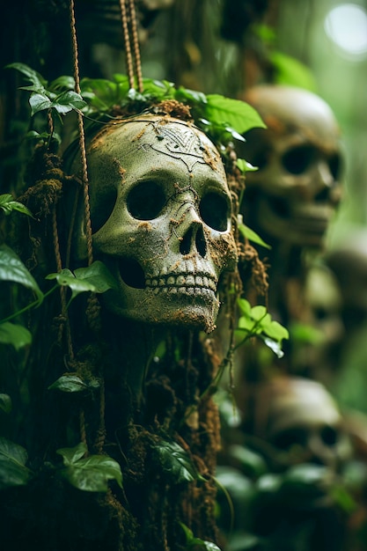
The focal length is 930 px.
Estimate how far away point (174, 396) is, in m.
0.904
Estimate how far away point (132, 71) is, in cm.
93.8
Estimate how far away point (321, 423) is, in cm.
131.4
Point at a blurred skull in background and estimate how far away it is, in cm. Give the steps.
Location: (292, 165)
Opposite edges: (289, 86), (294, 243)
Apparent size = √((294 - 289)² + (243 - 86)²) = 157 px
Physical size ≈ 21.5 cm
Depth = focal length · physical size / apparent size = 930 · 21.5 / 157 = 127.4 cm
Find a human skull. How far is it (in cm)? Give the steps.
Location: (160, 220)
Opposite edges: (141, 116), (179, 324)
Apparent size = √((179 - 141)² + (324 - 116)²) = 211 px
Physical size ≈ 18.6 cm
Depth = focal length · physical size / apparent size = 930 · 18.6 / 211 = 82.0 cm
